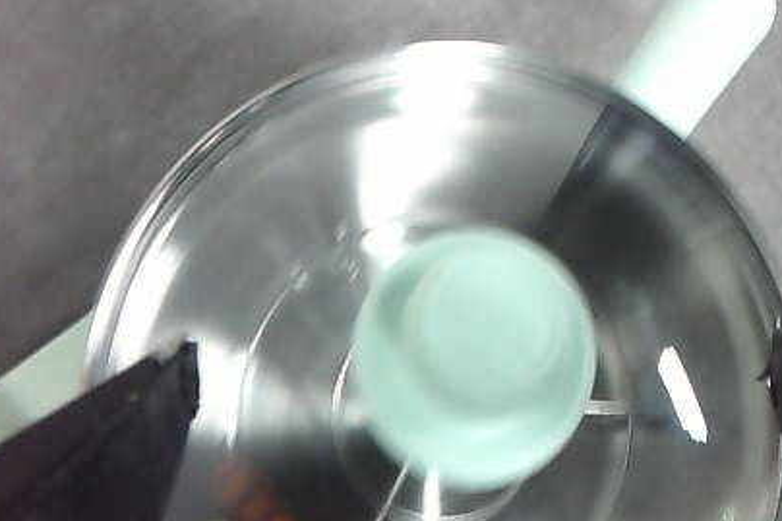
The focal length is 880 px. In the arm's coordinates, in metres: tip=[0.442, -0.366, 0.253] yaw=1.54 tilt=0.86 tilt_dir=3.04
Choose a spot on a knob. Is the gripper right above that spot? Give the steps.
Knob: at (475, 355)
Spot straight below the gripper: (470, 426)
Error right in the image ≈ 0.001 m
Error up in the image ≈ 0.010 m
Image right, in the arm's axes = (cos(yaw), sin(yaw)) = (cos(1.54), sin(1.54)) = (0.031, 1.000)
Image up, in the arm's axes = (-sin(yaw), cos(yaw)) = (-1.000, 0.031)
Move = error right · image right + error up · image up = 0.001 · (0.031, 1.000) + 0.010 · (-1.000, 0.031) = (-0.010, 0.001) m
Target = tip + move = (0.442, -0.366) + (-0.010, 0.001) = (0.432, -0.365) m
Distance to move = √((-0.010)² + 0.001²) = 0.010 m
Lined up (within 0.02 m)? 0.010 < 0.02, so yes
